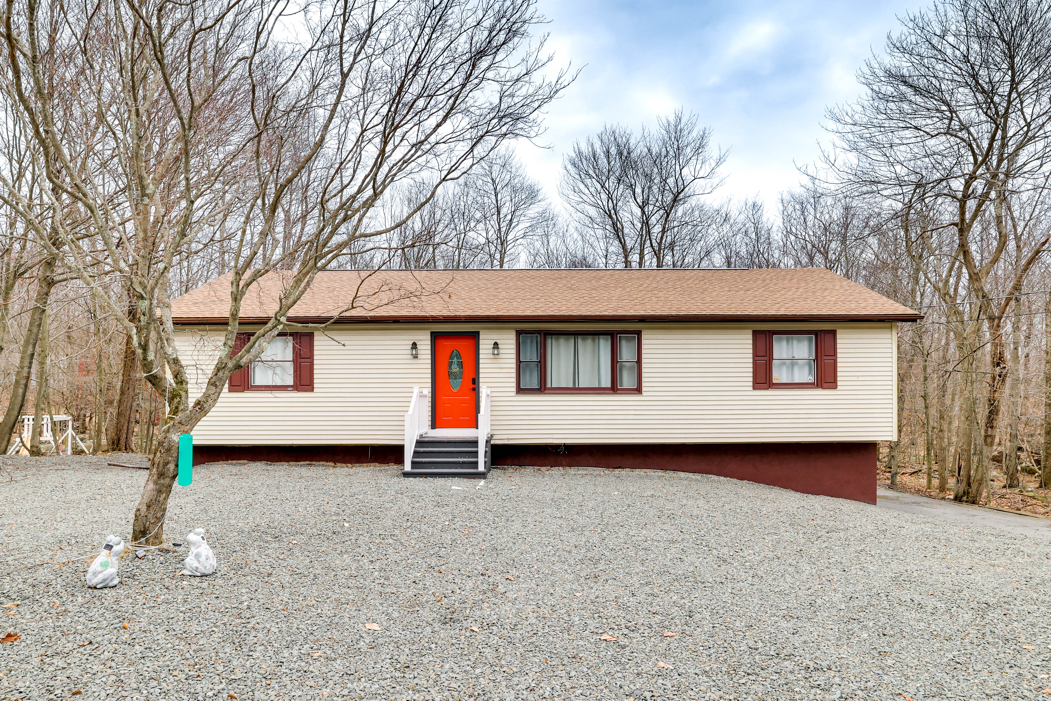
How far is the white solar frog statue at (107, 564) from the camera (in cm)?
401.2
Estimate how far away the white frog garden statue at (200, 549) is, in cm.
437.1
